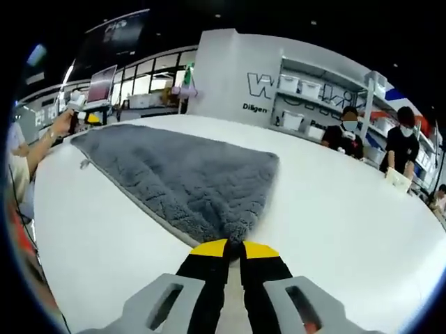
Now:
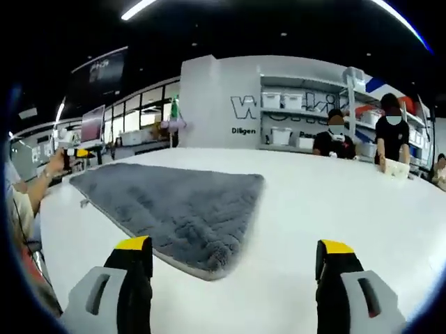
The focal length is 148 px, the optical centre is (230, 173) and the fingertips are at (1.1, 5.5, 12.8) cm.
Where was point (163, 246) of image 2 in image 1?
[177, 219]
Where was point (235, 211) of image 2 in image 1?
[253, 187]
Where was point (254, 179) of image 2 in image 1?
[268, 157]
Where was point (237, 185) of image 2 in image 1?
[252, 160]
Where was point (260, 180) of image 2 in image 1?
[275, 159]
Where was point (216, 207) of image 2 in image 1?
[231, 180]
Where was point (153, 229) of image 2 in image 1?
[164, 198]
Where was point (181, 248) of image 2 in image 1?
[198, 224]
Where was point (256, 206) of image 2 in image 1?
[273, 184]
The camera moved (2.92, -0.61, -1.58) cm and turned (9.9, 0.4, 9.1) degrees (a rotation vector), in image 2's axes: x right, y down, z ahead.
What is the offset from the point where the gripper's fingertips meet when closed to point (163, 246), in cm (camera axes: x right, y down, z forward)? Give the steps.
In image 1: (177, 219)
Lens distortion: too large to triangulate
Estimated depth: about 13.9 cm
Right of the camera: about -7.6 cm
Down from the camera: about 8.2 cm
From the fingertips = (right, down, depth) - fingertips = (-7.6, 8.2, 13.9) - (1.1, 5.5, 12.8) = (-8.7, 2.7, 1.1) cm
Would closing now pinch that exact spot? no
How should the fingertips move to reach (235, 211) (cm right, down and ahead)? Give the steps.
In image 1: (253, 187)
Lens distortion: small
With the camera's turn undone = (253, 187) rotated by (-9.9, -0.4, -9.1) degrees = (257, 209)
Disparity in x = 257 - 235 = 22 px
Pixels from centre = 257 - 230 = 27 px
Depth = (focal length * move right - pixels from centre * move ahead) / disparity = (148 * 2.92 - 27 * (-1.58)) / 22 = (432.16 - (-42.66)) / 22 = 474.82 / 22 = 21.6 cm
Right of the camera = (x - centre x) * depth / focal length = (235 - 230) * 21.6 / 148 = 0.7 cm
Down from the camera = (y - centre y) * depth / focal length = (211 - 173) * 21.6 / 148 = 5.5 cm
From the fingertips = (right, down, depth) - fingertips = (0.7, 5.5, 21.6) - (1.1, 5.5, 12.8) = (-0.4, 0.0, 8.8) cm
Would closing now pinch that exact spot? no
